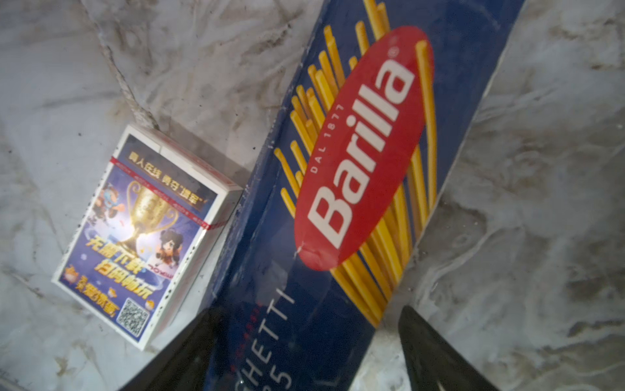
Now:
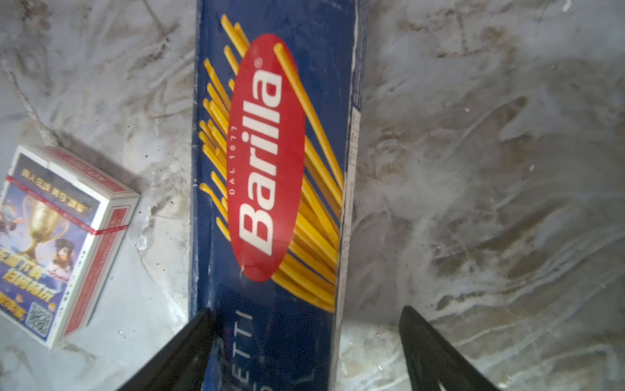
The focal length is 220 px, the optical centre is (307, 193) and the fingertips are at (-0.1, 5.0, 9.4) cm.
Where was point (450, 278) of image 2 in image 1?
[586, 303]
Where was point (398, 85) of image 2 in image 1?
[544, 94]
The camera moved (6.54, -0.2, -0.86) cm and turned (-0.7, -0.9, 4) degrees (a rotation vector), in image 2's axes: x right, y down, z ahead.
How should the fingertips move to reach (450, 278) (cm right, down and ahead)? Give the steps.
Match in image 1: (586, 303)
Lens distortion: small
Corrected for the turn = (586, 303) rotated by (0.7, 0.9, -4) degrees = (601, 282)
Disparity in x = 601 - 450 = 151 px
Pixels from centre = 601 - 307 = 294 px
Depth = (focal length * move right - pixels from centre * move ahead) / disparity = (220 * 6.54 - 294 * (-0.86)) / 151 = (1438.8 - (-252.84)) / 151 = 1691.64 / 151 = 11.2 cm
Right of the camera ~ 7.3 cm
Down from the camera ~ 4.0 cm
Offset = (right, down, depth) - fingertips = (7.3, 4.0, 11.2) - (-0.1, 5.0, 9.4) = (7.4, -1.0, 1.8) cm
Between the fingers? no
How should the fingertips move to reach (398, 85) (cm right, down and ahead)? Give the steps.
Match in image 1: (544, 94)
Lens distortion: small
Corrected for the turn = (544, 94) rotated by (0.7, 0.9, -4) degrees = (545, 72)
Disparity in x = 545 - 398 = 147 px
Pixels from centre = 545 - 307 = 238 px
Depth = (focal length * move right - pixels from centre * move ahead) / disparity = (220 * 6.54 - 238 * (-0.86)) / 147 = (1438.8 - (-204.68)) / 147 = 1643.48 / 147 = 11.2 cm
Right of the camera ~ 4.6 cm
Down from the camera ~ -5.2 cm
Offset = (right, down, depth) - fingertips = (4.6, -5.2, 11.2) - (-0.1, 5.0, 9.4) = (4.7, -10.2, 1.8) cm
Between the fingers? no
